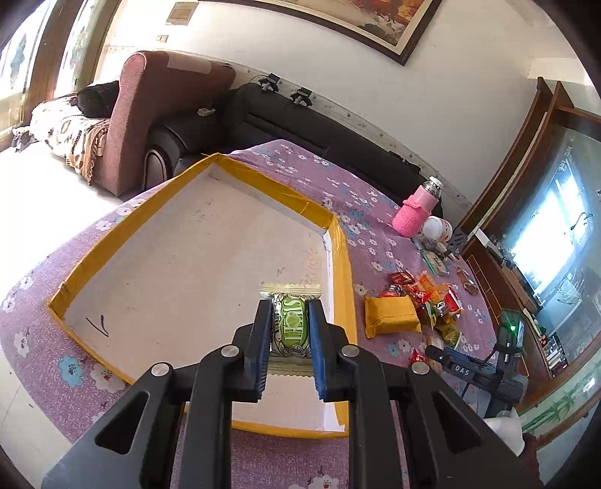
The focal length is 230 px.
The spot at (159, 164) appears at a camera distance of 114 centimeters.
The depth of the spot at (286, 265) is 28 centimeters.
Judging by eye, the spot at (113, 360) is 11 centimeters from the camera.
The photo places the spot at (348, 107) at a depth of 150 centimeters.
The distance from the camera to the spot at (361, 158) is 149 centimeters.
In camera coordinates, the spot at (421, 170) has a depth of 162 centimeters.
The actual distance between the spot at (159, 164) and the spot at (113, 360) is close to 133 centimeters.
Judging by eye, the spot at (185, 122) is 114 centimeters from the camera.
